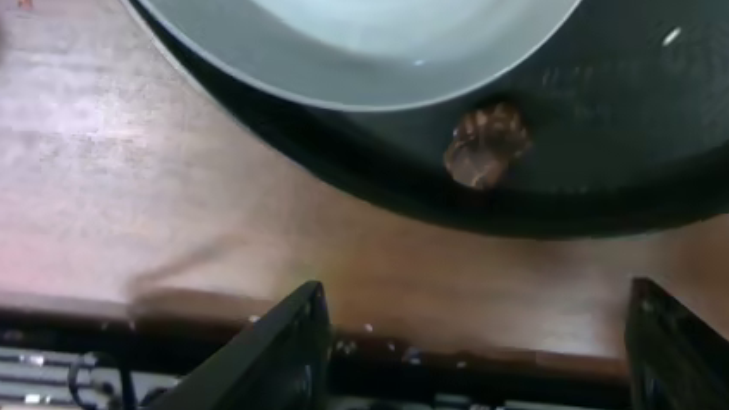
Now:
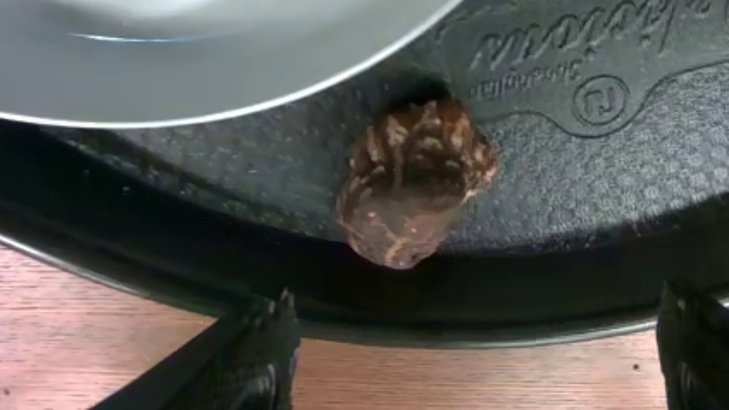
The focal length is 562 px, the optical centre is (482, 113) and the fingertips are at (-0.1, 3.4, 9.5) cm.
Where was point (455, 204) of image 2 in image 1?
[509, 158]
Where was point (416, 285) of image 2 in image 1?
[486, 201]
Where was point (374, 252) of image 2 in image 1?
[465, 180]
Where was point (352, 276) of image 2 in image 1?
[450, 194]
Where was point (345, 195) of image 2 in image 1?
[452, 150]
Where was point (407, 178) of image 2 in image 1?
[485, 142]
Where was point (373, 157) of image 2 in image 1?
[468, 131]
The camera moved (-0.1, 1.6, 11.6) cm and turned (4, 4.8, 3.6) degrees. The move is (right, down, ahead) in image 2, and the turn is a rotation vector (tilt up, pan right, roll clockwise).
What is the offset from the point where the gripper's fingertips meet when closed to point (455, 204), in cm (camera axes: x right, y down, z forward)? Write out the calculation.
In image 1: (509, 158)
Lens distortion: small, but there's too little parallax to triangulate reliably
Depth ≈ 12.6 cm
Right of the camera = (x - centre x) · depth / focal length = (455 - 482) · 12.6 / 562 = -0.6 cm
Down from the camera = (y - centre y) · depth / focal length = (204 - 113) · 12.6 / 562 = 2.0 cm
From the fingertips = (right, down, depth) - fingertips = (-0.6, 2.0, 12.6) - (-0.1, 3.4, 9.5) = (-0.5, -1.4, 3.1) cm
Between the fingers? no
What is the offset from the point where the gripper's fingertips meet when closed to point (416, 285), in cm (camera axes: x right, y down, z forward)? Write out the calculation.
In image 1: (486, 201)
Lens distortion: small
With the camera's turn undone = (486, 201) rotated by (-4, -4.8, -3.6) degrees = (445, 243)
Shift in y = 243 - 285 = -42 px
Pixels from centre = 243 - 113 = 130 px
Depth = (focal length · move down - pixels from centre · move ahead) / shift = (562 · 1.6 - 130 · 11.6) / (-42) = (899.2 - 1508) / (-42) = -608.8 / (-42) = 14.5 cm
Right of the camera = (x - centre x) · depth / focal length = (416 - 482) · 14.5 / 562 = -1.7 cm
Down from the camera = (y - centre y) · depth / focal length = (285 - 113) · 14.5 / 562 = 4.4 cm
From the fingertips = (right, down, depth) - fingertips = (-1.7, 4.4, 14.5) - (-0.1, 3.4, 9.5) = (-1.6, 1.0, 5.0) cm
Between the fingers? no
